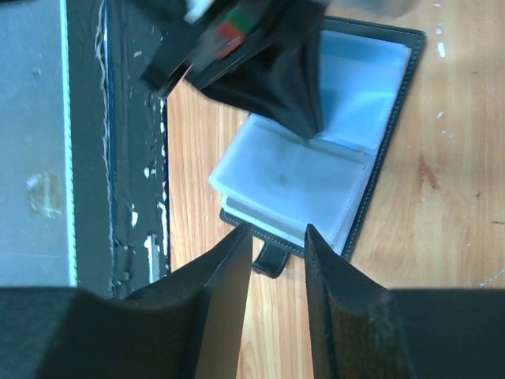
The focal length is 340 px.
How deep is the card holder at <293, 181> relative to the fingertips, in the gripper's pointing direction (cm)? Digits only.

6.7

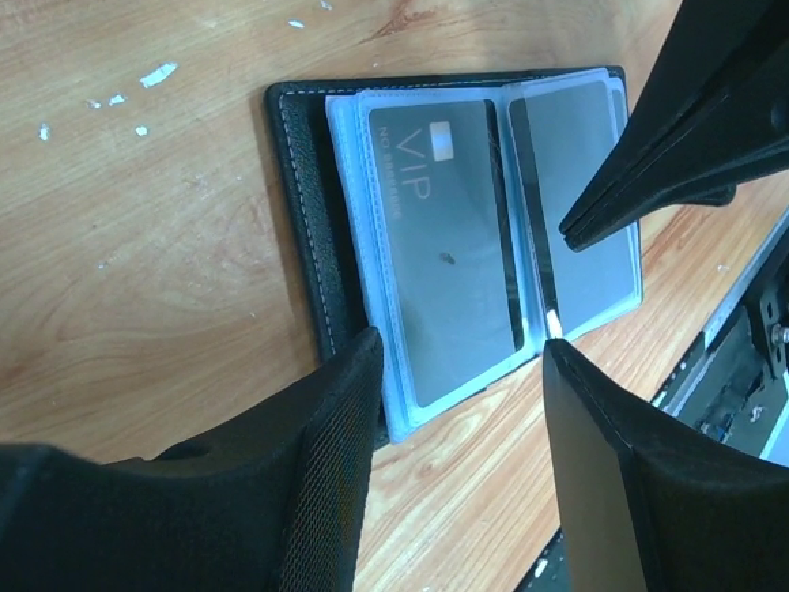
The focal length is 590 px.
How deep is the grey credit card at <434, 139> relative to the fingertips, in the gripper's pointing direction (cm)? Digits only.

5.7

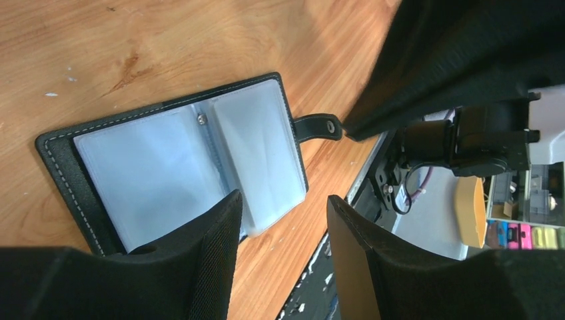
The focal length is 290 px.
How deep is the card holder at <146, 165> relative to the fingertips, in the gripper's pointing direction (cm)? Digits only.

1.0

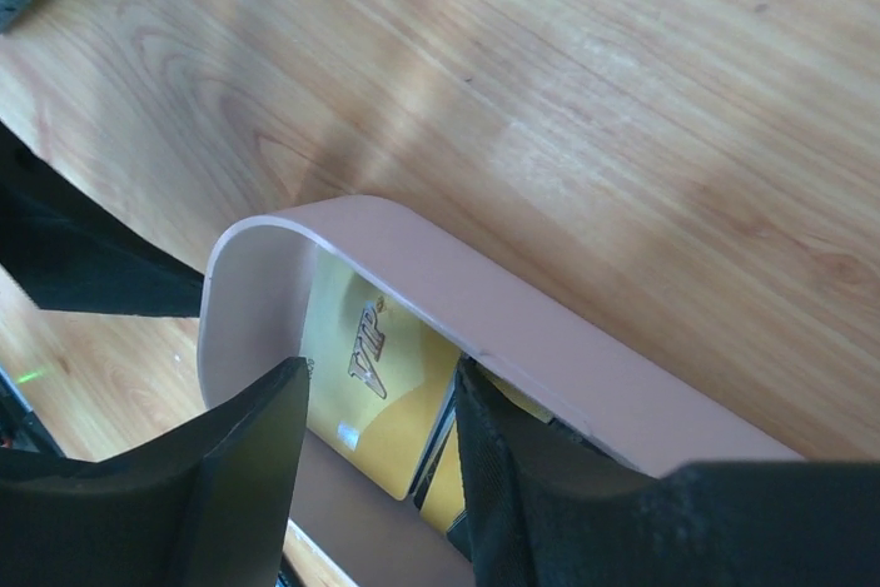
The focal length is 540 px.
How deep is the gold credit card at <382, 362> relative to the fingertips, in the gripper's pointing direction (cm)? Digits only.

0.8

